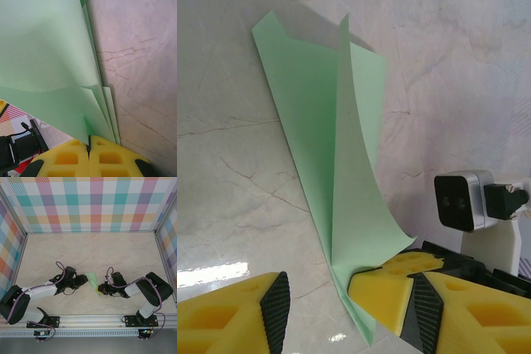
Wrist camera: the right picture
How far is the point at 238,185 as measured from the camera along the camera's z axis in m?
0.125

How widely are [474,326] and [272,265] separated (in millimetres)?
111

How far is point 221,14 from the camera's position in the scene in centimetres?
10.7

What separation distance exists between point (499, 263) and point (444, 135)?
0.119 metres

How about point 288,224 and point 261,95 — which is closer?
point 261,95

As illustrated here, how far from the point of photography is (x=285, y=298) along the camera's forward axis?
0.293 feet

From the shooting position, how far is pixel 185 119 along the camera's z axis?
105 millimetres

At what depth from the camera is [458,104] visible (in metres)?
0.275

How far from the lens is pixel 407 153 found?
0.222m

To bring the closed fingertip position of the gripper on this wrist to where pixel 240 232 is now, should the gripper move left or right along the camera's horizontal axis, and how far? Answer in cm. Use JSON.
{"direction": "left", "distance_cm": 5.0}

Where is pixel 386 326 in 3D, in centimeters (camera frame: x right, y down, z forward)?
(1.9, 8.8, 16.9)

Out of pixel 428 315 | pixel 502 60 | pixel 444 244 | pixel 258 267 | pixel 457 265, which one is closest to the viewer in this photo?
pixel 428 315

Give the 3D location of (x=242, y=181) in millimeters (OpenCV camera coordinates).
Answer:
(-49, 2, 126)

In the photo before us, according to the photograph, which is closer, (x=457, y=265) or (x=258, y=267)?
(x=258, y=267)

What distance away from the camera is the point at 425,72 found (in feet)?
0.726

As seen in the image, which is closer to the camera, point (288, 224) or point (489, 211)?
point (288, 224)

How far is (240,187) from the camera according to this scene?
0.126 meters

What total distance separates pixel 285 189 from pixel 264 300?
78 mm

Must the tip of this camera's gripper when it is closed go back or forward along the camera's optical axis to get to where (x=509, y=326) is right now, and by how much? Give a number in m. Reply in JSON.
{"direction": "back", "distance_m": 0.034}

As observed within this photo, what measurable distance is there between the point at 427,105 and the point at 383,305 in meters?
0.153

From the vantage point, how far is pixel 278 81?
130mm

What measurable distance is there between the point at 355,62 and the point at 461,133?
6.58 inches

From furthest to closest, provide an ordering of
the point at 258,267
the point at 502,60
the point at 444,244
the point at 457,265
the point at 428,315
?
the point at 502,60
the point at 444,244
the point at 457,265
the point at 258,267
the point at 428,315

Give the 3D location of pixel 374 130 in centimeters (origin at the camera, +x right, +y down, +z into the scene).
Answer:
(1.3, -3.0, 18.8)

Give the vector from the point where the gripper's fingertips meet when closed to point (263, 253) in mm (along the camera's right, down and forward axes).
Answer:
(-44, 2, 49)

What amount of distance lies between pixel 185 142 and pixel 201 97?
1.8 cm

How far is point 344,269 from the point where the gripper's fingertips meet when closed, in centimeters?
9.2
